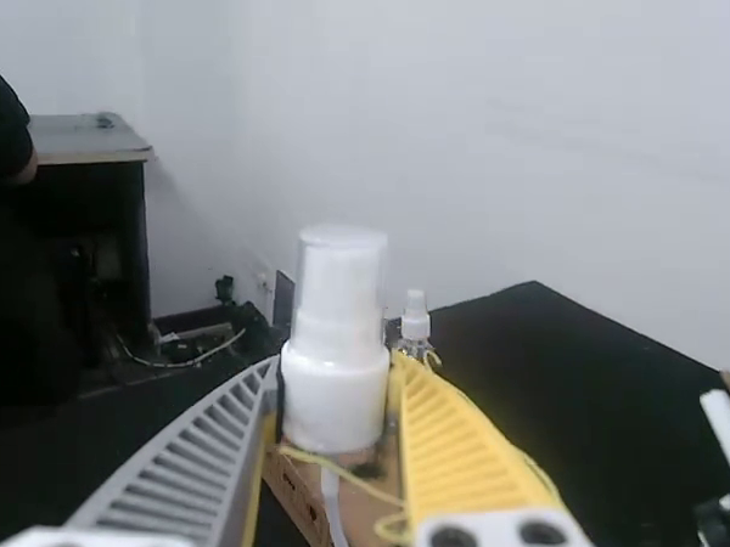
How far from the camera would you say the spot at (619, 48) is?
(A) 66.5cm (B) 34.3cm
A
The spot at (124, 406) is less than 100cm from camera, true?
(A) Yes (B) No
A
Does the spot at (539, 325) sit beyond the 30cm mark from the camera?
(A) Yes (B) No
A
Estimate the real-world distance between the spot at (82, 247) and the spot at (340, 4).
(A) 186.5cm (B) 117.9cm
B
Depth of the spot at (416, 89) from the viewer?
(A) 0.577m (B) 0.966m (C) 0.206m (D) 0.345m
B
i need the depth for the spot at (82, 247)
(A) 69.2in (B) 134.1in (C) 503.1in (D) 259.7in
A
